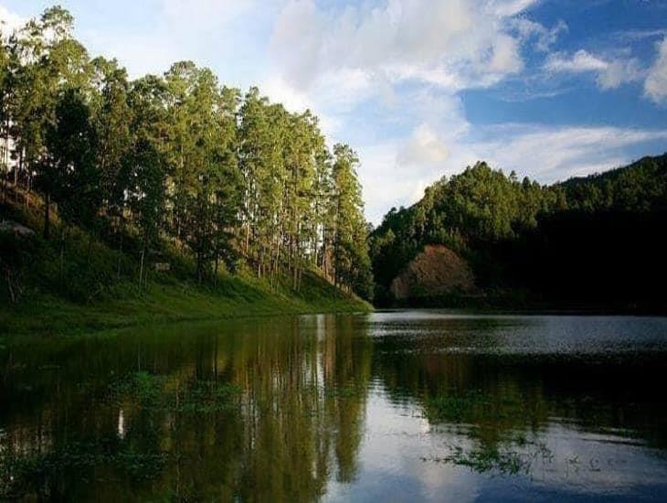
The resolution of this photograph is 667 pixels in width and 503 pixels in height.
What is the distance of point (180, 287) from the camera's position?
77500mm

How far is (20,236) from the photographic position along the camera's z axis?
191 feet

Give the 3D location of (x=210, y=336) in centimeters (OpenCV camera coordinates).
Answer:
(-963, 662, 5056)

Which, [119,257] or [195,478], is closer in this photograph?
[195,478]

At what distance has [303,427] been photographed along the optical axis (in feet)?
63.2

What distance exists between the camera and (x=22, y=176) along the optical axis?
3108 inches

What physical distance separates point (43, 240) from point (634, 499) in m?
60.5

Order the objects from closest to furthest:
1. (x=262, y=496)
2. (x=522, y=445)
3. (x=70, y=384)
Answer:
(x=262, y=496) → (x=522, y=445) → (x=70, y=384)

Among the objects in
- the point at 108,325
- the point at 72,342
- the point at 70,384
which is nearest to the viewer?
the point at 70,384

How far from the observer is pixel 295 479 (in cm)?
1394

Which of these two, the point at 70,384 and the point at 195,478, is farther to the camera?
the point at 70,384

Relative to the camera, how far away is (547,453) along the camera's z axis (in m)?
16.6

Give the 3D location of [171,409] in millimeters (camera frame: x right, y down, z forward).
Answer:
(-5524, 5368, 21984)

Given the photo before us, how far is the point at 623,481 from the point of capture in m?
14.1

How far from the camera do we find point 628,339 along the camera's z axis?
5103 cm

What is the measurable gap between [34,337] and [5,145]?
138ft

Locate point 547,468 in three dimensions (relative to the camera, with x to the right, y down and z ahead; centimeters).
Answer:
(500, 507, 1507)

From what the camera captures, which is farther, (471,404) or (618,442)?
(471,404)

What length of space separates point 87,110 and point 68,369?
3914cm

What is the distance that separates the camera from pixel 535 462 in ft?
51.3

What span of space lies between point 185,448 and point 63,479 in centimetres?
345

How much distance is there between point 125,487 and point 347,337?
132ft

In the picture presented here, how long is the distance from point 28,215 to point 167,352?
38.7 metres
